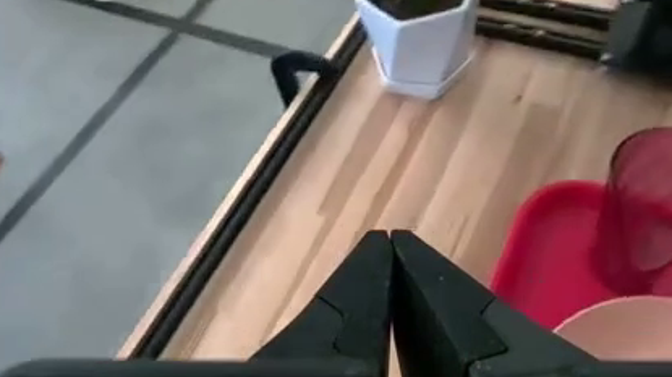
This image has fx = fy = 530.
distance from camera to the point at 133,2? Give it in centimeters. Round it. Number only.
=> 238
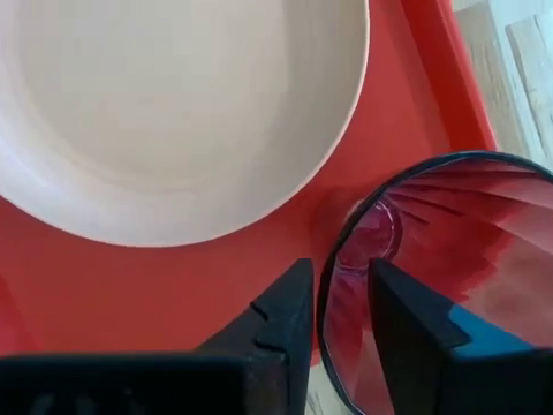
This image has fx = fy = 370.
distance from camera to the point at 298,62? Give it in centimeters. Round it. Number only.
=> 24
